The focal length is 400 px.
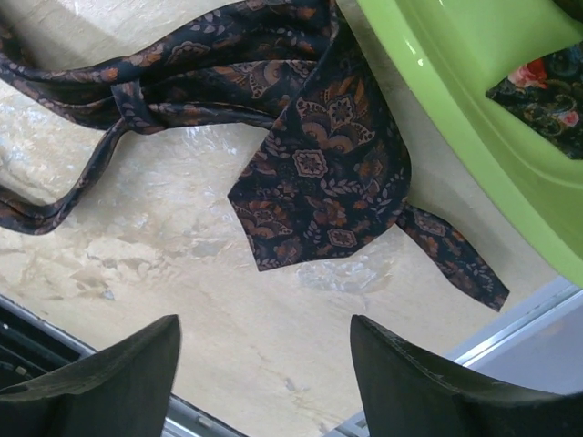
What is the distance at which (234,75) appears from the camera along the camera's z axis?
0.191 meters

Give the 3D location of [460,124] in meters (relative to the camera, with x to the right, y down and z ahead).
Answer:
(0.050, -0.028, 0.121)

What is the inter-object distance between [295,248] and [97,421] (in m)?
0.170

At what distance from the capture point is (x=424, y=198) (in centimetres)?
22.0

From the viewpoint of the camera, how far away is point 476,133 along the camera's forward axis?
12.3 cm

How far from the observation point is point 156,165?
0.225 m

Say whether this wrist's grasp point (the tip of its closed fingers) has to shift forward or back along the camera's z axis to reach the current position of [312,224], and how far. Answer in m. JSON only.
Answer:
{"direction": "forward", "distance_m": 0.073}

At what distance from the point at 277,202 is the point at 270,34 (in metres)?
0.082

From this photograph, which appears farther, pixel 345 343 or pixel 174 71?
pixel 345 343

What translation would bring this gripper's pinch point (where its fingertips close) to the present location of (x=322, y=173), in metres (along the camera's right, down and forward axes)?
(0.024, -0.058, 0.037)

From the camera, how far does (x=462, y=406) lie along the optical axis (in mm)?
63

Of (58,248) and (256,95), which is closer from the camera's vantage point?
(256,95)

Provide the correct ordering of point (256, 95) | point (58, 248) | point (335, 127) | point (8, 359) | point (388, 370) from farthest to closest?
point (8, 359) > point (58, 248) > point (256, 95) > point (335, 127) > point (388, 370)

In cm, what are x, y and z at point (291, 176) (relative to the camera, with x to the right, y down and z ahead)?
(0.0, -2.0, 19.2)

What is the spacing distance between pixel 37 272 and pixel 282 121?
0.734 feet

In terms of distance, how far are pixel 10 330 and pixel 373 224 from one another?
29.7 centimetres

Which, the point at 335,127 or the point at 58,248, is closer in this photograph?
the point at 335,127

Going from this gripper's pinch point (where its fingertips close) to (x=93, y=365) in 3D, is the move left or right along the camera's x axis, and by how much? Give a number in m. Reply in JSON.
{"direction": "left", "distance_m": 0.034}

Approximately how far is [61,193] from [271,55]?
0.158 m

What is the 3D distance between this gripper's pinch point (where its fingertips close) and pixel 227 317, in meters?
0.139

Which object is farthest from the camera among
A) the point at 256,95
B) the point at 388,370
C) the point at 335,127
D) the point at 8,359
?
the point at 8,359

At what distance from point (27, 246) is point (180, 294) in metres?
0.112

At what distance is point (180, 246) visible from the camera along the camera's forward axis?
251 mm

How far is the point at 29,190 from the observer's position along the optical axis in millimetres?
241

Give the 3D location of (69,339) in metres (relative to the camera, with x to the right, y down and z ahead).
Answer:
(-0.178, 0.097, 0.304)

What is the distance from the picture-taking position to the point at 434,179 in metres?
0.215

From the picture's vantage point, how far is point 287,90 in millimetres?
194
